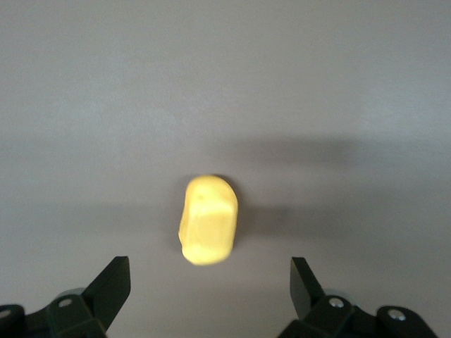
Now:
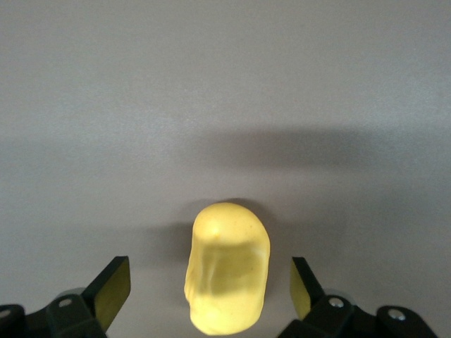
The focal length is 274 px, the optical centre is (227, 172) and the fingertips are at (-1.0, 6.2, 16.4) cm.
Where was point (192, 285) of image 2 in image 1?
[184, 230]
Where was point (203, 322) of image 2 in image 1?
[191, 254]
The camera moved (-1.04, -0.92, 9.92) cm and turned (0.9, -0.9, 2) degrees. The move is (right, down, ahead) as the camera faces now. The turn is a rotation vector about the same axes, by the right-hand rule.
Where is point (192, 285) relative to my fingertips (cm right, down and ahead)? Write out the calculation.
Same point in image 1: (184, 230)
Lens distortion: small
Without the rotation = (184, 230) rotated by (-0.9, 0.9, -2) degrees = (190, 236)
Shift in y = 236 - 285 = -49 px
Pixels from centre = 236 - 172 = 64 px
Depth = (focal length * move down - pixels from centre * move ahead) / shift = (274 * (-0.92) - 64 * 9.92) / (-49) = (-252.08 - 634.88) / (-49) = -886.96 / (-49) = 18.1 cm
Right of the camera = (x - centre x) * depth / focal length = (192 - 227) * 18.1 / 274 = -2.3 cm
Down from the camera = (y - centre y) * depth / focal length = (285 - 172) * 18.1 / 274 = 7.5 cm
From the fingertips = (right, down, depth) - fingertips = (-2.3, 7.5, 18.1) - (-1.0, 6.2, 16.4) = (-1.3, 1.3, 1.7) cm
Between the fingers? no
